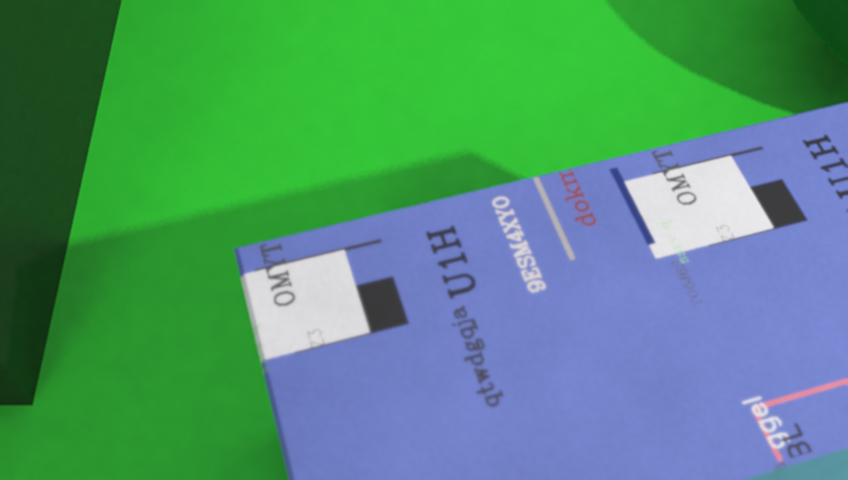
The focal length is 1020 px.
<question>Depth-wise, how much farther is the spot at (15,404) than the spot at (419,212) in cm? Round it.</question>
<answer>around 6 cm</answer>
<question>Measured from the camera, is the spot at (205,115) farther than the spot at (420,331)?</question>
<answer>yes</answer>
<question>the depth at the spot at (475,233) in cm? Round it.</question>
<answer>around 18 cm</answer>
